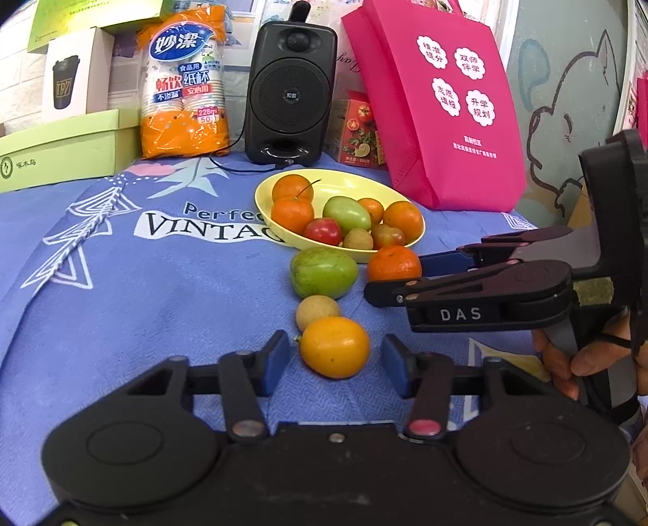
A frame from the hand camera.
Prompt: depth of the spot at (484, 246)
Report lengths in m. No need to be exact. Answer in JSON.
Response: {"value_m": 0.20}

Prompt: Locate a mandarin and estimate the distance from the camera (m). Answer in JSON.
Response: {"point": [394, 264], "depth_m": 0.22}

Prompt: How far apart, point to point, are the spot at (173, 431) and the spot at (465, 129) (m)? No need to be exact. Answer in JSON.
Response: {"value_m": 0.52}

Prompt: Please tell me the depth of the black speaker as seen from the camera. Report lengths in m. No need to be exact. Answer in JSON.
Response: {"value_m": 0.37}

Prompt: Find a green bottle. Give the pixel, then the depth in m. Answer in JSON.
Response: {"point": null, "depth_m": null}

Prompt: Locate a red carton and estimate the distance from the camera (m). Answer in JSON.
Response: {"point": [356, 129], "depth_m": 0.45}

